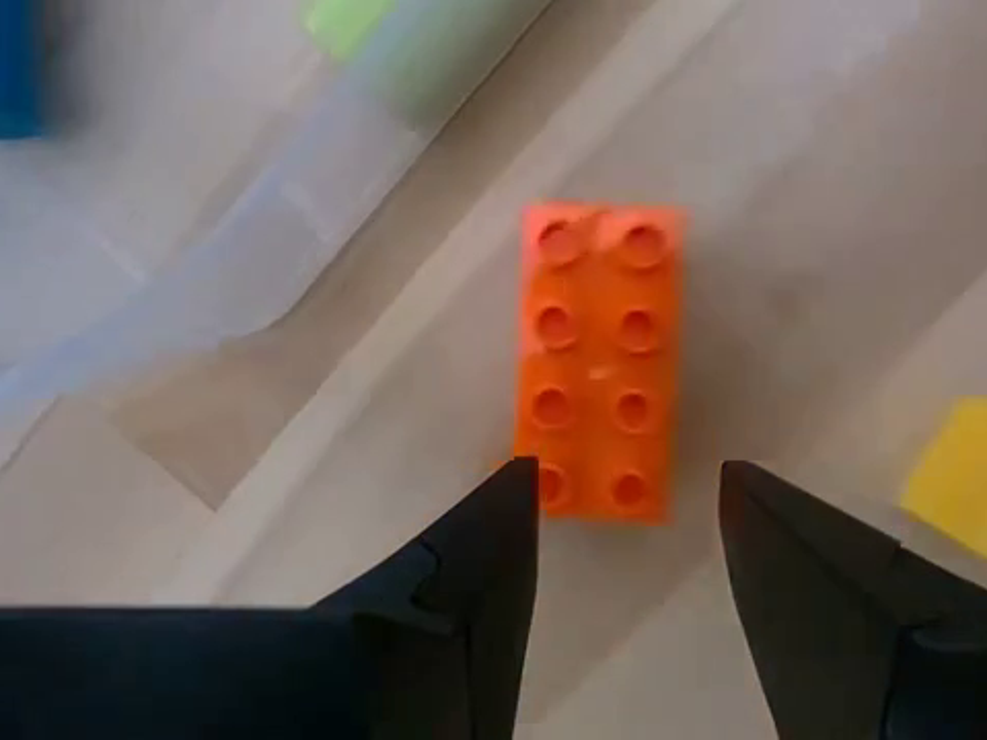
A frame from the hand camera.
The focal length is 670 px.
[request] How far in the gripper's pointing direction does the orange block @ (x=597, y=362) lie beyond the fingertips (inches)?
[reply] 1.1 in
